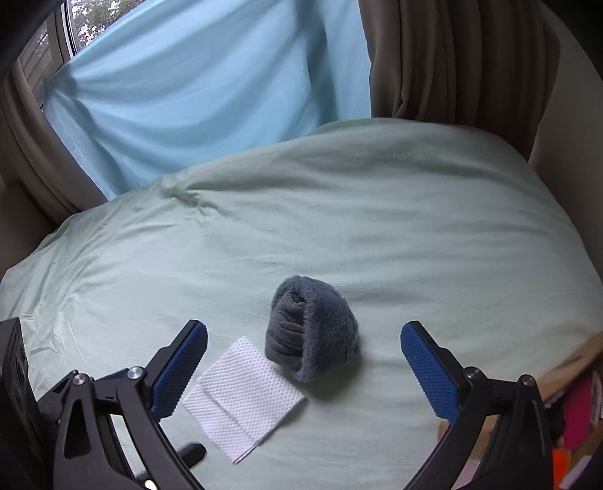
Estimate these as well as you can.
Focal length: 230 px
1. Depth of the spot at pixel (x=190, y=252) from the viewer?
Options: 93 mm | 348 mm | 180 mm | 48 mm
348 mm
2. Distance between the spot at pixel (x=190, y=252) and the spot at pixel (x=467, y=134) please
Options: 597 mm | 1239 mm | 2573 mm
597 mm
3. How far is the spot at pixel (x=208, y=422) from me, looking through this camera?
Options: 193 mm | 381 mm | 49 mm | 97 mm
193 mm
4. How far off is the spot at pixel (x=353, y=145) from whoever took this picture?
Options: 800 mm | 544 mm | 370 mm
370 mm
5. If you stretched a string from the spot at pixel (x=353, y=145) straight to the spot at pixel (x=203, y=362), how long would it be?
Options: 197 mm | 410 mm
410 mm
6. Tell me the distance from the viewpoint to the spot at pixel (x=155, y=327).
Options: 167 mm | 757 mm | 276 mm | 457 mm
276 mm
